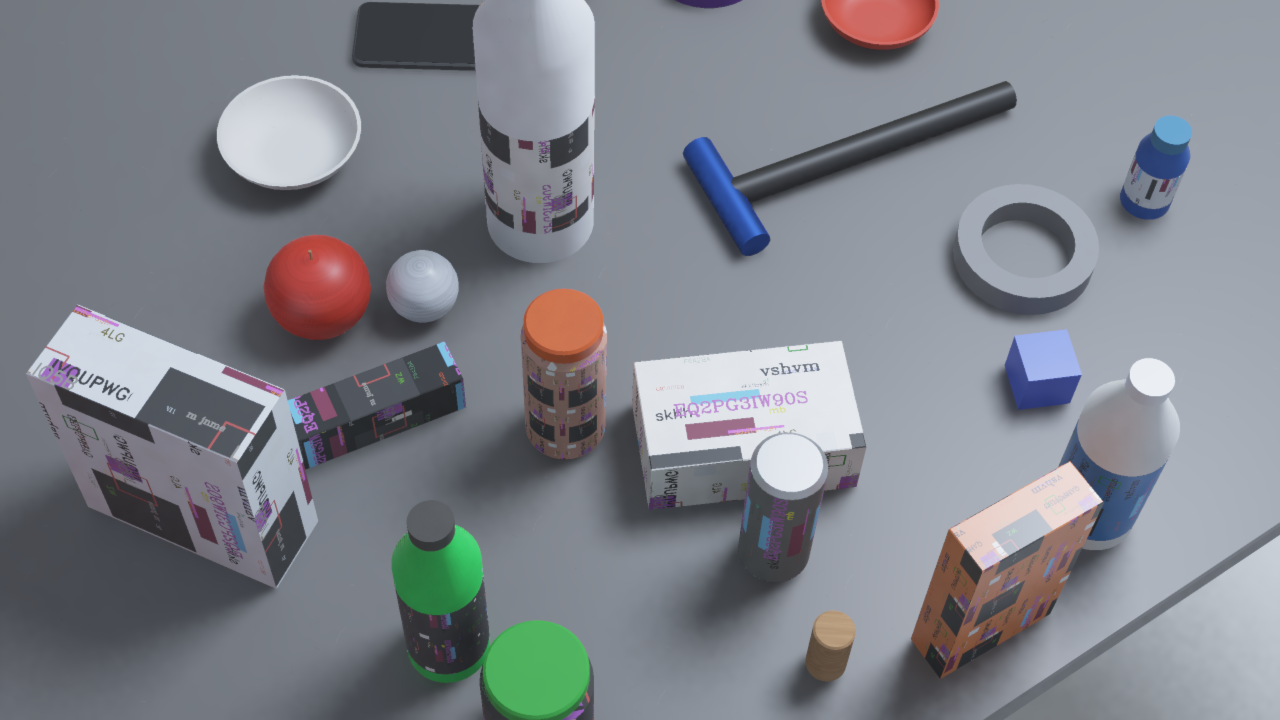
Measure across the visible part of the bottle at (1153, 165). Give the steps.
Real size ≈ 4.1 cm
Edge pixels: (1134, 157), (1182, 177)
Apparent size = √((1182 - 1134)² + (177 - 157)²) = 52 px
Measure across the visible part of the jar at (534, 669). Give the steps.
Real size ≈ 7.2 cm
Edge pixels: (481, 669), (592, 669)
Apparent size = 592 - 481 = 111 px
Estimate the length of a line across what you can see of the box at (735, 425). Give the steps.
Real size ≈ 16.3 cm
Edge pixels: (637, 436), (857, 412)
Apparent size = √((857 - 637)² + (436 - 412)²) = 221 px
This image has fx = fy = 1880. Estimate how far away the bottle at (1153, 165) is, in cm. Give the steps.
Distance from the camera = focal length · real size / apparent size = 1880 · 4.1 / 52 = 148.2 cm
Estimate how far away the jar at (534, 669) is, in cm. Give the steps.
Distance from the camera = focal length · real size / apparent size = 1880 · 7.2 / 111 = 121.9 cm
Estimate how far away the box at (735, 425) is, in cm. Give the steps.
Distance from the camera = focal length · real size / apparent size = 1880 · 16.3 / 221 = 138.7 cm
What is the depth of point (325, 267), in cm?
143.2
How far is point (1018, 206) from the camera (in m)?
1.55
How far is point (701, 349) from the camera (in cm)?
148.9
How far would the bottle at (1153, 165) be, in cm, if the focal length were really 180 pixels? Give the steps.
Distance from the camera = focal length · real size / apparent size = 180 · 4.1 / 52 = 14.2 cm
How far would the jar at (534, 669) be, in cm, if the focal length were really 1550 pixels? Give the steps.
Distance from the camera = focal length · real size / apparent size = 1550 · 7.2 / 111 = 100.5 cm
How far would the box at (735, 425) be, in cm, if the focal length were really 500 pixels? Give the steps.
Distance from the camera = focal length · real size / apparent size = 500 · 16.3 / 221 = 36.9 cm
